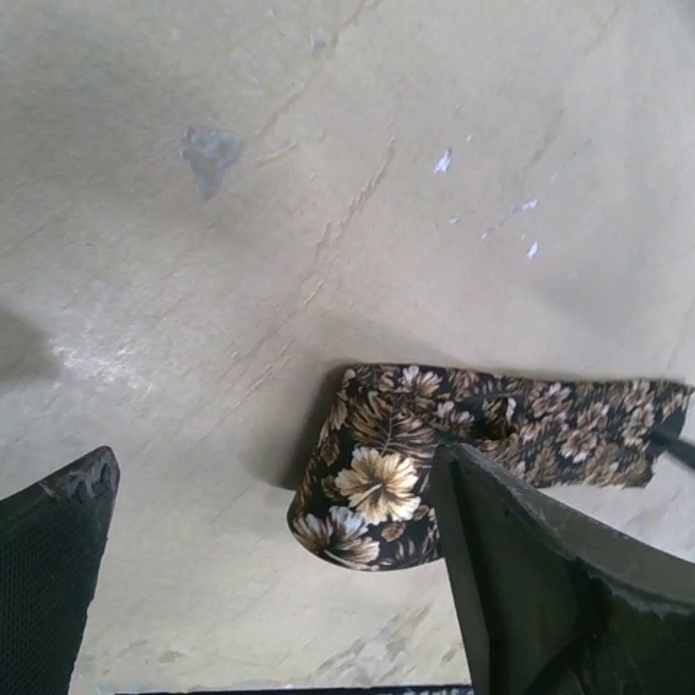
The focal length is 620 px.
To get my fingers lined up with the fabric at x=563, y=430, which way and how far do I move sideways?
Right: 13.5cm
What's the z-distance of the fabric at x=563, y=430 from the camera?
32.1cm
